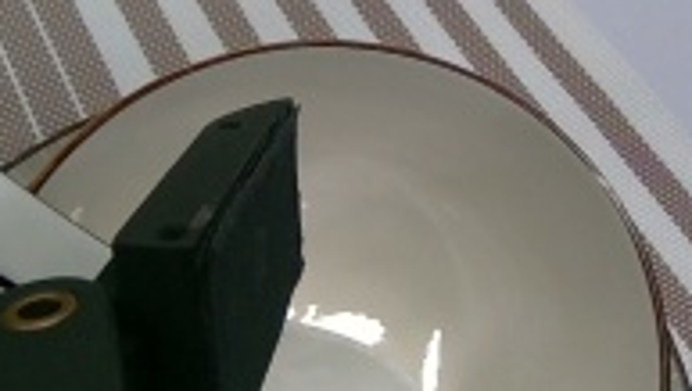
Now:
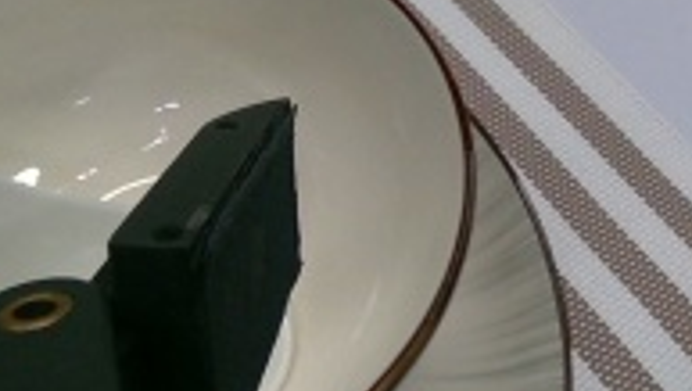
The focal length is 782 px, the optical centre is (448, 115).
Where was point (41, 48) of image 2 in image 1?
hidden
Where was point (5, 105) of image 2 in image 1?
hidden
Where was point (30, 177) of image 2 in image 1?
hidden
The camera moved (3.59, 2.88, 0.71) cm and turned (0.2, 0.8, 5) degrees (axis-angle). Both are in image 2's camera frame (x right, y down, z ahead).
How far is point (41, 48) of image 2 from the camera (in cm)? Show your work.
In image 1: hidden, so can't triangulate
Depth by eye ≈ 15.9 cm
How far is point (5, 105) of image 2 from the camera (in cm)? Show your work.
In image 1: hidden, so can't triangulate
Depth by eye ≈ 15.8 cm
